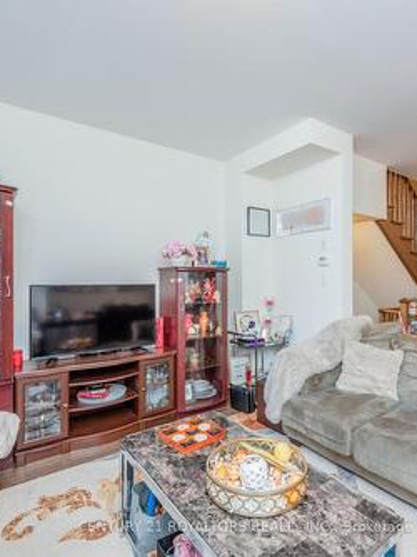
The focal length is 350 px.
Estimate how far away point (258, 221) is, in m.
3.949
